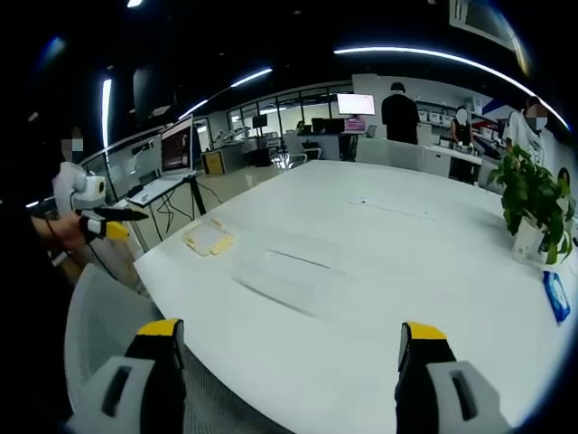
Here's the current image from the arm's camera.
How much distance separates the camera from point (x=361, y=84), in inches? 139.9
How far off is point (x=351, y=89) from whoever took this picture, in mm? 4041
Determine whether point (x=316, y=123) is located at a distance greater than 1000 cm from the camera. No.
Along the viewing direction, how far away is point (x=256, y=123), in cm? 427.5
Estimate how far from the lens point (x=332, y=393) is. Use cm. 16.2
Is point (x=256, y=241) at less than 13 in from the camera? No.
